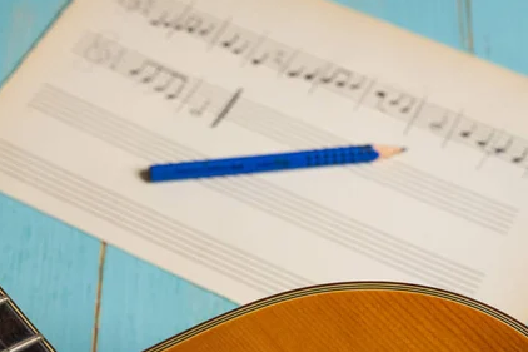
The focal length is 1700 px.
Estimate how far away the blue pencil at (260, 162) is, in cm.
68.8
